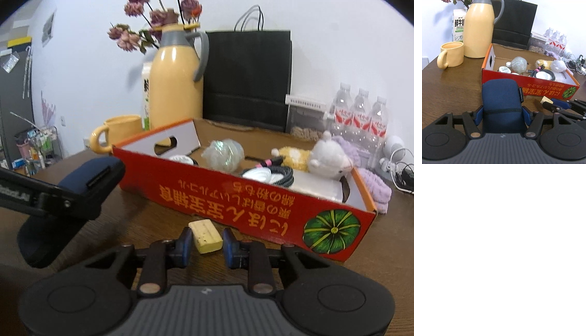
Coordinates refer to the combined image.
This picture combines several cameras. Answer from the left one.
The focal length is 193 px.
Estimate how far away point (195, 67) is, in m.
0.384
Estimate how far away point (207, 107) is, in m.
0.534
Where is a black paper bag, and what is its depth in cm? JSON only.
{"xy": [248, 77], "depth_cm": 44.4}
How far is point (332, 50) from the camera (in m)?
0.368
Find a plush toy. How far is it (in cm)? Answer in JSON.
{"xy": [329, 158], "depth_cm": 21.1}
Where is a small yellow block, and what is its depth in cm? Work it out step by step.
Location: (206, 235)
Edge pixels: (200, 219), (212, 252)
Size in the image = √((212 - 200)² + (252 - 219)²) = 35 px
True size ≈ 2.9 cm
Distance = focal length × true size / size in the image = 193 × 2.9 / 35 = 16.0 cm
